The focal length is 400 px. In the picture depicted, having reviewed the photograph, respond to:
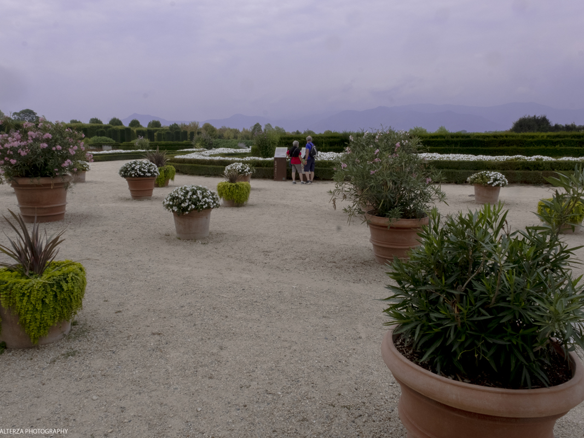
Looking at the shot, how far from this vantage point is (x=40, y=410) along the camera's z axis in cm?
219

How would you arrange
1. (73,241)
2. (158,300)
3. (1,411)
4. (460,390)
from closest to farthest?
(460,390), (1,411), (158,300), (73,241)

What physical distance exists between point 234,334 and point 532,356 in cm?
210

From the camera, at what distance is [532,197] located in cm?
1056

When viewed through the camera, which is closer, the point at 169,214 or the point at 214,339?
the point at 214,339

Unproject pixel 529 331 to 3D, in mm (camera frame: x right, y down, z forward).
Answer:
(899, 426, 1502)

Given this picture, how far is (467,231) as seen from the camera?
1721 mm

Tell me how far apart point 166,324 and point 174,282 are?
98 centimetres

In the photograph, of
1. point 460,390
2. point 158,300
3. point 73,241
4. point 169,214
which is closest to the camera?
point 460,390

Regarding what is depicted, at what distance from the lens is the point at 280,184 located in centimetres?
1309

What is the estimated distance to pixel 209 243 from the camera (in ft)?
19.0

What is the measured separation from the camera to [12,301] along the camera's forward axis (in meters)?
2.69

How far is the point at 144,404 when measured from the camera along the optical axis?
2256mm

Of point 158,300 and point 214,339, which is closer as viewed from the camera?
point 214,339

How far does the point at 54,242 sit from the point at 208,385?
1.71 m

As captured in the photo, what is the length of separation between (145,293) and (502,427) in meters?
3.24

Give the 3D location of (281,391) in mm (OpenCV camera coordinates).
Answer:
(-63, 1040, 2395)

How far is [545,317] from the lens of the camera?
1.46 meters

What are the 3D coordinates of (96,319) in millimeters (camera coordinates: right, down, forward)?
(-1629, 837, 3300)

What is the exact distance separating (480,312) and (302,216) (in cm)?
619

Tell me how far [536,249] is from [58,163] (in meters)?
7.15

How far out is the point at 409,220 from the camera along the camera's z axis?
4460 millimetres
